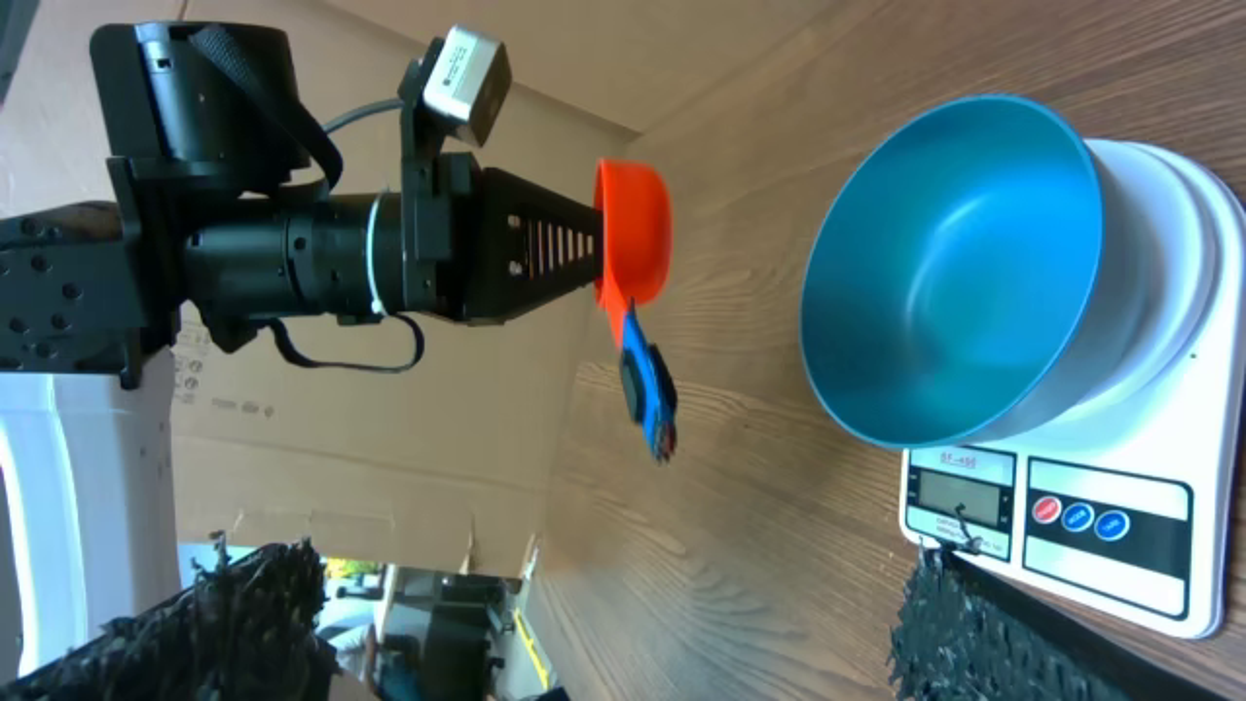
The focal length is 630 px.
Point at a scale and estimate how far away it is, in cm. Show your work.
Location: (1097, 495)
Edge pixels: (1044, 588), (1194, 162)
Size in the image = sqrt((1194 - 1044)^2 + (588 - 162)^2) = 452 px
Real size ≈ 20.3 cm
Distance = focal length * real size / size in the image = 630 * 20.3 / 452 = 28.3 cm
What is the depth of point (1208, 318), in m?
0.26
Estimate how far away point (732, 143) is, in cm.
71.3
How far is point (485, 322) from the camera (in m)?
0.29
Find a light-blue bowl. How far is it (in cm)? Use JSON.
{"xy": [958, 269], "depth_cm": 35.2}
